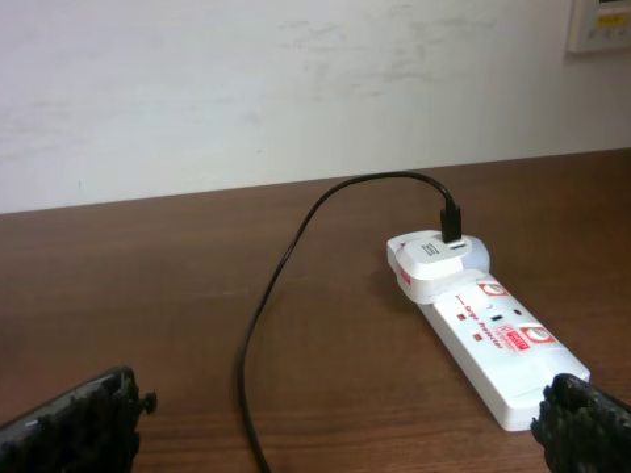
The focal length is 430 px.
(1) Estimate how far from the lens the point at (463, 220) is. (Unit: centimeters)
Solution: The depth is 47.6 centimetres.
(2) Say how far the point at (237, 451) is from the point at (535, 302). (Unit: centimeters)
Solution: 25.7 centimetres or so.
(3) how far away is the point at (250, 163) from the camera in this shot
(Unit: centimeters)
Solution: About 61.2 centimetres from the camera.
